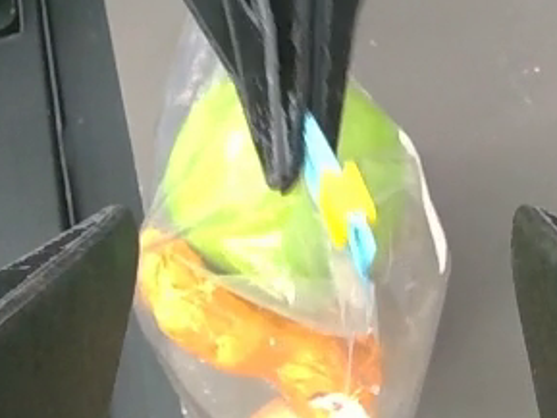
Estimate the camera's range to pixel x=155, y=363. Measure in cm. Answer in a sentence.
That's 36.7 centimeters.
Can you tell how far pixel x=95, y=226 is from the camera, in cm? Tell me briefly.
Approximately 13.5 centimeters.
Which has the larger distance to the camera, pixel x=548, y=303 or pixel x=72, y=101? Answer in a sentence.
Pixel x=72, y=101 is further away.
Estimate the camera's range to pixel x=284, y=83. Measure in cm. Tell me briefly.
Maybe 16.2 centimeters.
How far does pixel x=488, y=282 lie from the point of view of this shot, in cm? Tell me briefly.
Roughly 36.3 centimeters.
How far is it from pixel x=488, y=282 over to pixel x=284, y=83, in cm? Answer in a sentence.
They're about 23.3 centimeters apart.
Quick one: depth of pixel x=37, y=326, in cm? Tell me briefly.
About 10.1 centimeters.
Find the real distance, not the image one, between pixel x=37, y=326 and pixel x=95, y=226. Measure in cm. Answer in a sentence.
The distance is about 3.6 centimeters.
